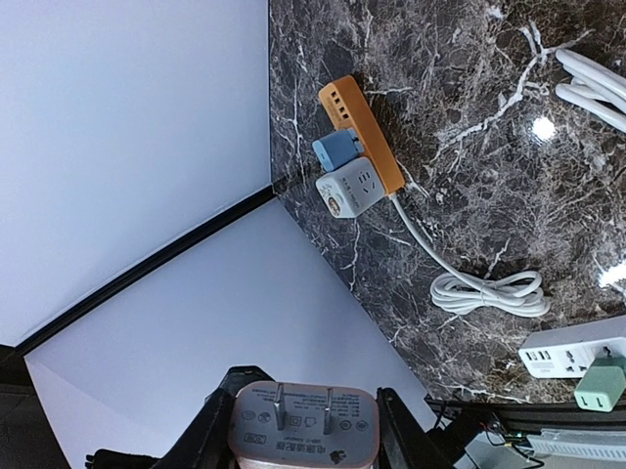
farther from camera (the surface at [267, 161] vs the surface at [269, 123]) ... the surface at [267, 161]
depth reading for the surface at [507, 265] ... 32 centimetres
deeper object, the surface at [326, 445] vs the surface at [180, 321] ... the surface at [180, 321]
